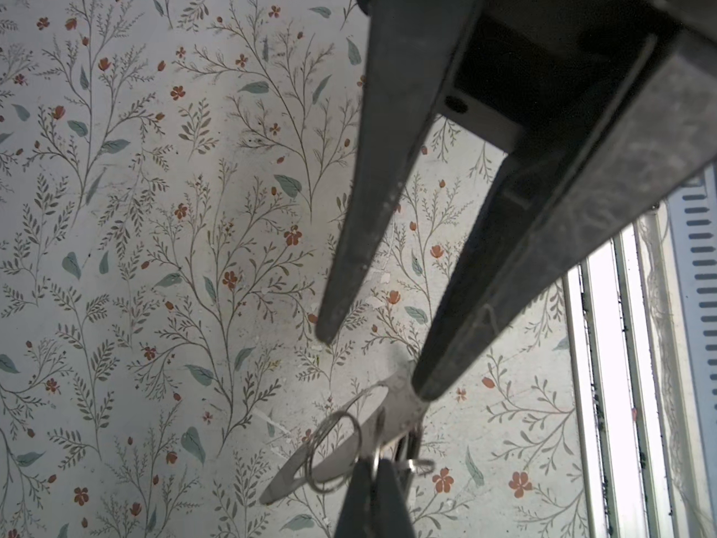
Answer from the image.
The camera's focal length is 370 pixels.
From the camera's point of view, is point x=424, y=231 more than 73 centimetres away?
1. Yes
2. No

2

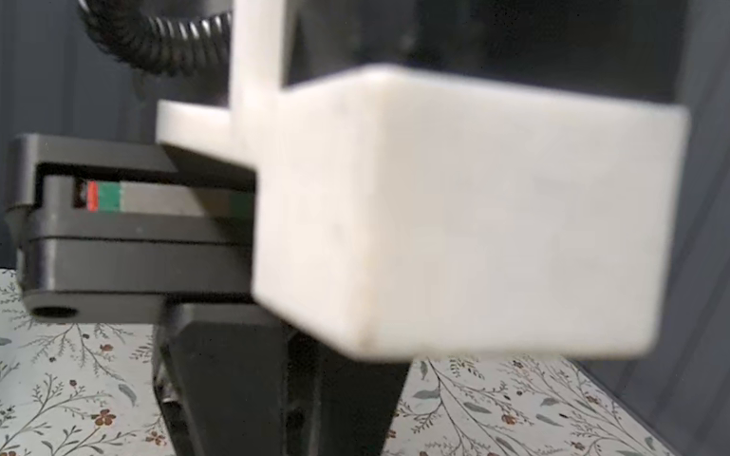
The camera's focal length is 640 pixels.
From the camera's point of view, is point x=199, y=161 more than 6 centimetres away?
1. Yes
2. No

1

